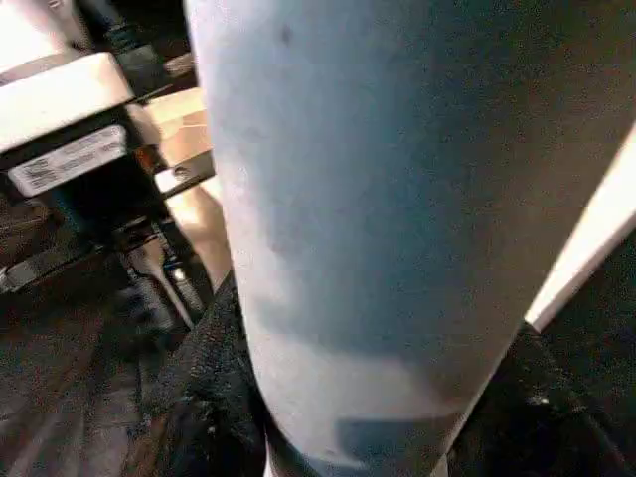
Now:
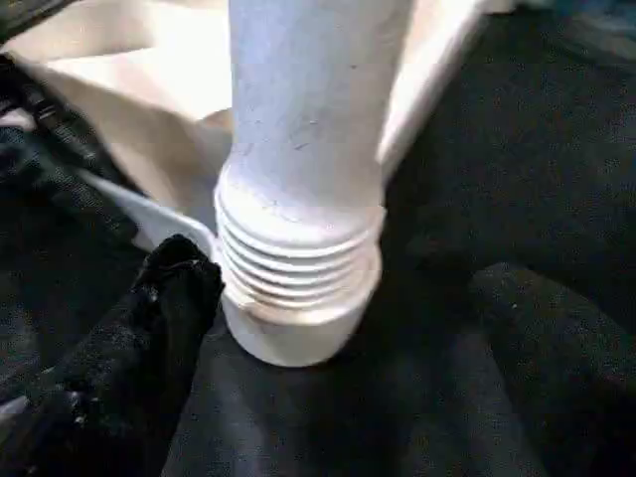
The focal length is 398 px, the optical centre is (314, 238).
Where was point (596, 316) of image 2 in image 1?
on the gripper
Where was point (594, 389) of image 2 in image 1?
on the gripper
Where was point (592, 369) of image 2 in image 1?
on the gripper
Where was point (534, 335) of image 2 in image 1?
on the gripper
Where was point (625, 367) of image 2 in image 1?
on the gripper
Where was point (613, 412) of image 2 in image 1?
on the gripper
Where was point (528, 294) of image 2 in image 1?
on the gripper
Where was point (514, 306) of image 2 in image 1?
on the gripper
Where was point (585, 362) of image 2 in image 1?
on the gripper
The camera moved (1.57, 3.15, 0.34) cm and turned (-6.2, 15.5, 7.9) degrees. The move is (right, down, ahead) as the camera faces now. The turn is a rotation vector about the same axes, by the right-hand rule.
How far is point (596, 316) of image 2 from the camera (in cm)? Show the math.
Match in image 1: it moves with the camera, so can't triangulate
Depth ≈ 6.9 cm
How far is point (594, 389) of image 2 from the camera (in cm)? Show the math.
Match in image 1: it moves with the camera, so can't triangulate
Depth ≈ 5.9 cm
